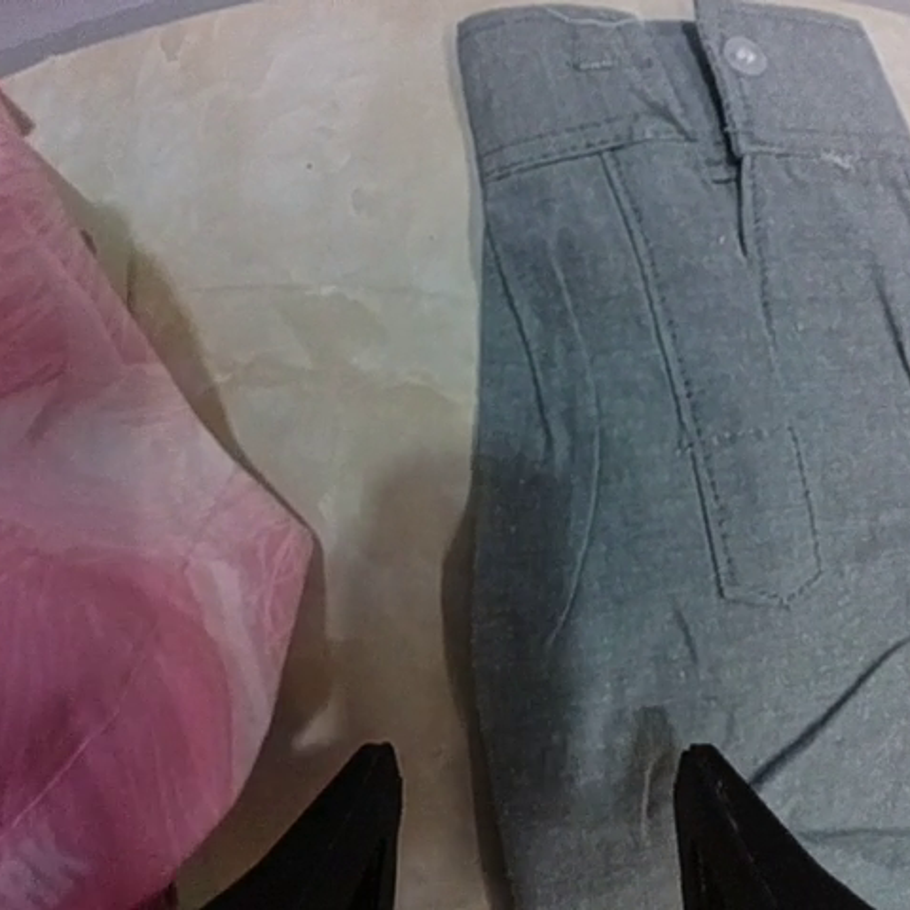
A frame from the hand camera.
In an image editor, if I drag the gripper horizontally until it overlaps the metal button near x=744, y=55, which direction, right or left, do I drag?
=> right
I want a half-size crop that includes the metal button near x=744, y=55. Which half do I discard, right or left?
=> left
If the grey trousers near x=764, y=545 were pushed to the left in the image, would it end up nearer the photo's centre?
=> yes
